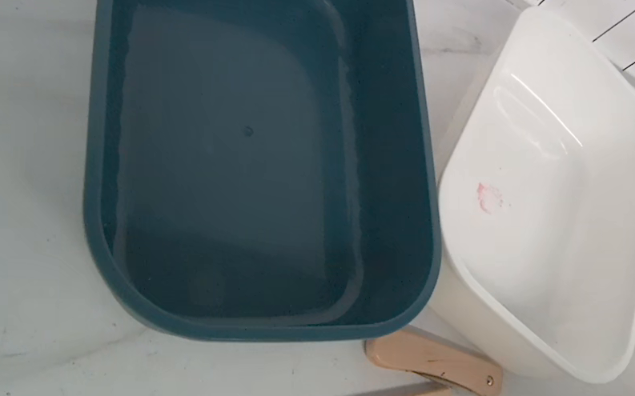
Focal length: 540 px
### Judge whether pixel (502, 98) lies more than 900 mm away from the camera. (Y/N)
N.

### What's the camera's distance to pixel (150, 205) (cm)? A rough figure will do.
28

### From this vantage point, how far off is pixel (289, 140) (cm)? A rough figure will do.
33

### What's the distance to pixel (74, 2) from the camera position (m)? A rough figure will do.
0.30

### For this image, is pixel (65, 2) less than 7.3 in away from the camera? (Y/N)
N.

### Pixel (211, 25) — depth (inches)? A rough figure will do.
13

